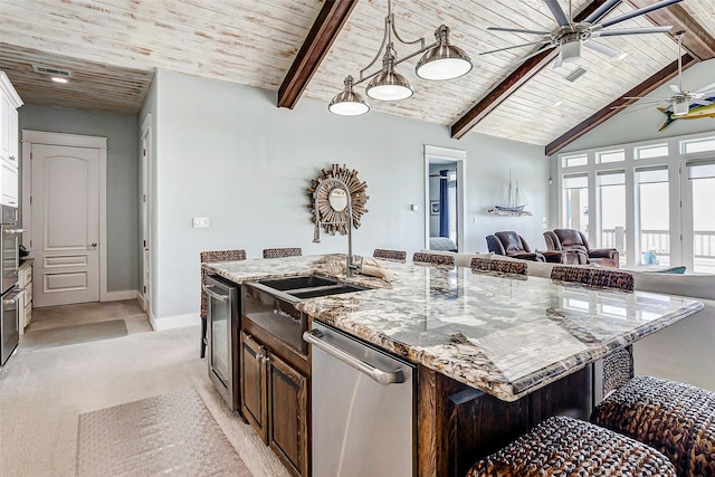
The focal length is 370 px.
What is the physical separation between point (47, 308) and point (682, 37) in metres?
9.77

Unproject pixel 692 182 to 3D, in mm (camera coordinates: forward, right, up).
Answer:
(6770, 6050, 1010)

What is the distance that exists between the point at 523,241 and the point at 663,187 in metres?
2.90

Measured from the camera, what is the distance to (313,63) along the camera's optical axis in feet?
13.8

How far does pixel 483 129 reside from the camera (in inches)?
283

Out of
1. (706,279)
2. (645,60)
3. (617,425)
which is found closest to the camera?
(617,425)

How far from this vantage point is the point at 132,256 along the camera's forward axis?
591cm

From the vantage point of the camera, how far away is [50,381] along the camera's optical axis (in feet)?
9.16

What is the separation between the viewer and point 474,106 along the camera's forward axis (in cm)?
630

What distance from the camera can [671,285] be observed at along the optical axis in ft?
7.70

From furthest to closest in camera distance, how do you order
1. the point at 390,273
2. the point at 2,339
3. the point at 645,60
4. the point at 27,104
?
1. the point at 645,60
2. the point at 27,104
3. the point at 2,339
4. the point at 390,273

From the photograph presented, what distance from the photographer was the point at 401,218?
245 inches

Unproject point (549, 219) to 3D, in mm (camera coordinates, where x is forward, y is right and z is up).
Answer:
(8781, 4494, 445)

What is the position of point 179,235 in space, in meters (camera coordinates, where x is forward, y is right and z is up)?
(4.26, -2.03, 0.04)

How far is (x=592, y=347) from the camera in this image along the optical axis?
0.87 m

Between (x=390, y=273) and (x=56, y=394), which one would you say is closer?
(x=390, y=273)

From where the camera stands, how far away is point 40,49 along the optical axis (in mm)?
3535

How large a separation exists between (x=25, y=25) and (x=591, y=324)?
4762 mm

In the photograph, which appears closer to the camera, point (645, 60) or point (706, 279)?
point (706, 279)

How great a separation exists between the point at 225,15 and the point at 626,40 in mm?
5615

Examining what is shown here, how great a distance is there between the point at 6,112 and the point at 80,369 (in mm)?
2321

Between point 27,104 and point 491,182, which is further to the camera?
point 491,182

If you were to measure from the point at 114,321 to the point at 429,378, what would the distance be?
4.83 m
